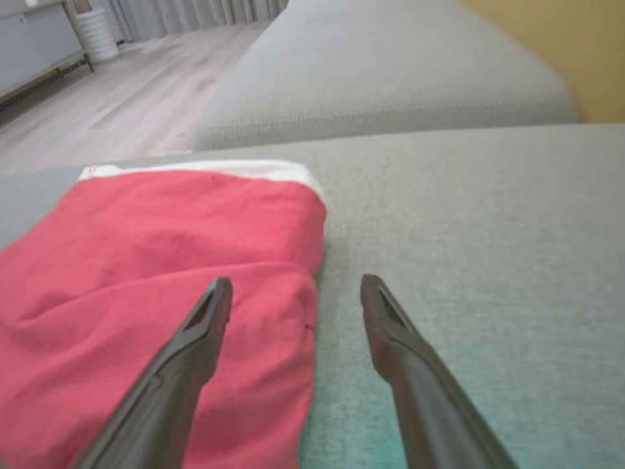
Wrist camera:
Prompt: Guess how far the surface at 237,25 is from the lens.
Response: approx. 117.0 inches

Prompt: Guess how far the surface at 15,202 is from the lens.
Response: approx. 11.0 inches

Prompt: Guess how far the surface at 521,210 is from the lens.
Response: approx. 7.8 inches

